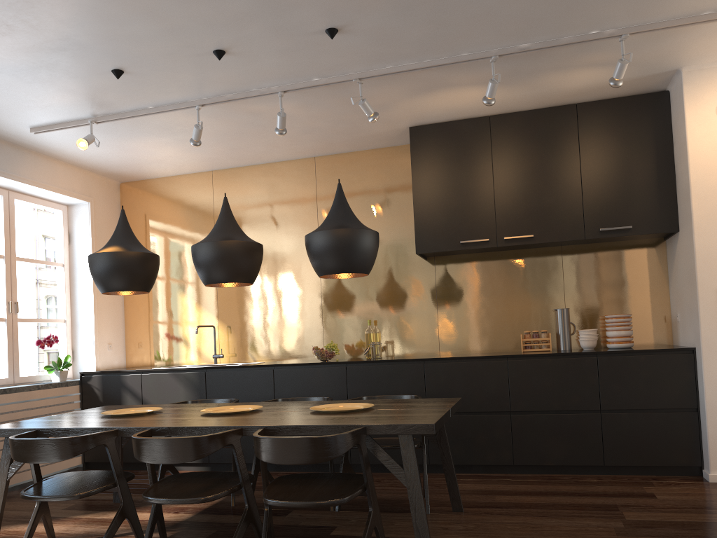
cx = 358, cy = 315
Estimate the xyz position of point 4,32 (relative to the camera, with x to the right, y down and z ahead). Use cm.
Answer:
(-189, -151, 331)

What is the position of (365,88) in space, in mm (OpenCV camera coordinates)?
(51, -1571, 4287)

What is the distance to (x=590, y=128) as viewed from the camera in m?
4.71

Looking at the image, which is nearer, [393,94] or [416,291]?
[393,94]

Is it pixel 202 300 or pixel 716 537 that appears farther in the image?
pixel 202 300

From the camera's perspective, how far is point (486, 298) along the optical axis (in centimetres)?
536

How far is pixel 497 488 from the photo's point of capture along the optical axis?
421 centimetres

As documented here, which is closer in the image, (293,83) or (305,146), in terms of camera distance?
(293,83)

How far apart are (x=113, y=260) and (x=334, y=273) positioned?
1.33 m

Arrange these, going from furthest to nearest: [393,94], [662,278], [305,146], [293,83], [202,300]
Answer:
[202,300]
[305,146]
[662,278]
[393,94]
[293,83]

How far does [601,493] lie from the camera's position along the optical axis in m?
3.96

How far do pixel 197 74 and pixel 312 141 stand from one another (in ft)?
5.08

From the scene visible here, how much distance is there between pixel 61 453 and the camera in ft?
9.49

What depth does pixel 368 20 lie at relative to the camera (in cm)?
337

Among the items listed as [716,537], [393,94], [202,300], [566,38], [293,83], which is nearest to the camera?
[716,537]

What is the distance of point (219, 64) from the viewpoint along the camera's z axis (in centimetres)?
381

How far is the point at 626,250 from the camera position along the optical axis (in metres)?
5.06

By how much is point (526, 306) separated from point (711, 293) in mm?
1471

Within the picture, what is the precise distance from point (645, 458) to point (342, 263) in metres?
2.69

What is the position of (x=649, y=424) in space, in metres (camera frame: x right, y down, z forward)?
(2.04, 0.77, 4.34)

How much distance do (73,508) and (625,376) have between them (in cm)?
396

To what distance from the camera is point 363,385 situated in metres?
4.91

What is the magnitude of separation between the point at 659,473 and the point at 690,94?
8.59 feet
